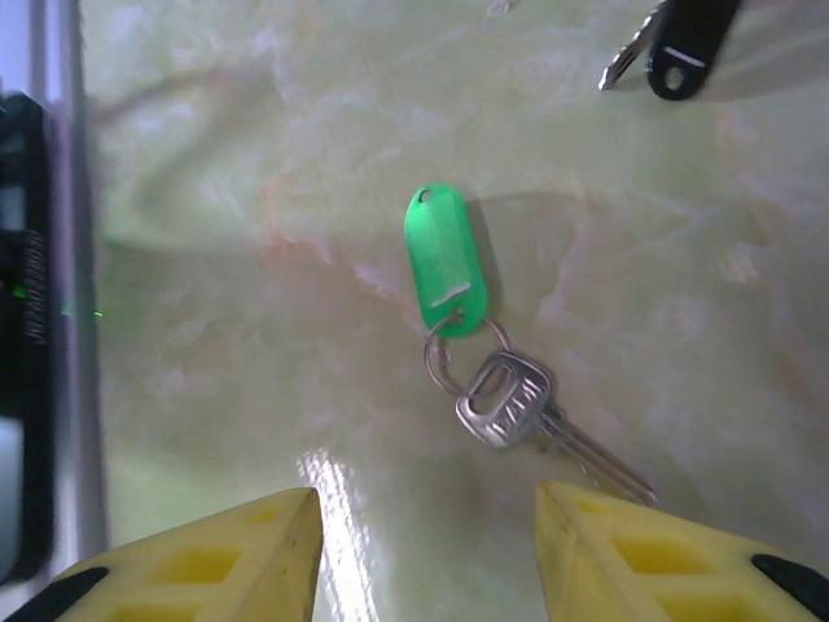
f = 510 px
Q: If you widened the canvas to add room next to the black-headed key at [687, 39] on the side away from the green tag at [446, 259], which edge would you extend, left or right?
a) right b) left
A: a
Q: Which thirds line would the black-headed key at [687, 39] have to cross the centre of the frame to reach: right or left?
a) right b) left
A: b
